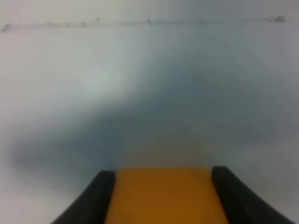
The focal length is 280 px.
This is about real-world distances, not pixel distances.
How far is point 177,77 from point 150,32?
0.020 m

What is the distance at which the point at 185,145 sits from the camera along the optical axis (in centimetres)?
12.0

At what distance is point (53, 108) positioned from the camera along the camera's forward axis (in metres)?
0.117

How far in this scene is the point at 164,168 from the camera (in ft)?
0.405

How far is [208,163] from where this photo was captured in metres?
0.122

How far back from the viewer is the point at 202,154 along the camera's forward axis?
12.1 cm

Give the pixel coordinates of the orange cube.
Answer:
(163, 196)

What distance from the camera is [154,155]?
0.122 metres

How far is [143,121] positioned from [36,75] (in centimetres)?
4.7

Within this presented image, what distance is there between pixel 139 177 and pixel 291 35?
3.13 inches

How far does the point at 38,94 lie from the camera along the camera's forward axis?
11.6cm

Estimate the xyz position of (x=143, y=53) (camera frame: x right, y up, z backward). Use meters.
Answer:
(-0.002, 0.023, -0.110)

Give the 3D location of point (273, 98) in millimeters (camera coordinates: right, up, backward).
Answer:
(50, 6, -114)

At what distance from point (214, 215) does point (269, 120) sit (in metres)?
0.046

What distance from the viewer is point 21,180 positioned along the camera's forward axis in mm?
127
